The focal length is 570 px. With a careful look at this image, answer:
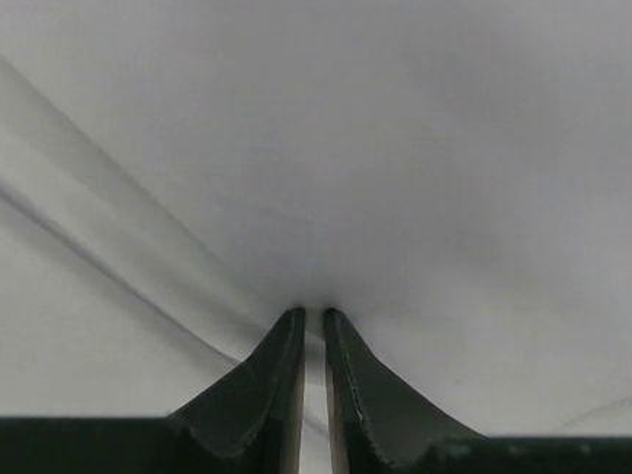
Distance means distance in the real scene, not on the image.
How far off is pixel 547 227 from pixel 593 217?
11 millimetres

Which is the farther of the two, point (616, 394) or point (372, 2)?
point (616, 394)

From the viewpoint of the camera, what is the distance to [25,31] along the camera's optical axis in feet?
0.356

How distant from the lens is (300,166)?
12.6 centimetres

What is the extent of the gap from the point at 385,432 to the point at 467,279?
0.265 ft

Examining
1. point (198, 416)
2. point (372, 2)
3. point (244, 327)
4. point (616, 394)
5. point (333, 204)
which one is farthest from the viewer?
point (616, 394)

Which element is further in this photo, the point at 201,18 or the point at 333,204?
the point at 333,204

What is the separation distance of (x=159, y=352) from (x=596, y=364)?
0.415 feet

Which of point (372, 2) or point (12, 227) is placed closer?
point (372, 2)

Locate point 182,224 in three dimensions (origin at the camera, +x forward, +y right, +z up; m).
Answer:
(0.135, -0.031, 0.003)

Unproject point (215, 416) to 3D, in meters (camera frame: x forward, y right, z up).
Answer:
(0.078, -0.014, -0.025)

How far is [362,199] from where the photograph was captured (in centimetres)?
13.1

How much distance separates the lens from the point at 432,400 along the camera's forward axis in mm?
170

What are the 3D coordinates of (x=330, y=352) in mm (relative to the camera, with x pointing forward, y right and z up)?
(128, 3, -26)

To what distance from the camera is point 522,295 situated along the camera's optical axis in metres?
0.152

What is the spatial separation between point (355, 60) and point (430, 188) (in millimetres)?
34

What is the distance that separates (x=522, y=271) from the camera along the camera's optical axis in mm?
147

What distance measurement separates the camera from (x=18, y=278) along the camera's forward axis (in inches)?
5.60

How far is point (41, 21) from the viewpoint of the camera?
0.107m

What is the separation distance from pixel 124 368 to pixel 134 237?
43mm

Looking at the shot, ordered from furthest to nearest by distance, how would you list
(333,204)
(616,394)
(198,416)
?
(616,394) → (333,204) → (198,416)

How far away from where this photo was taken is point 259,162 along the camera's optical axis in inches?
4.96
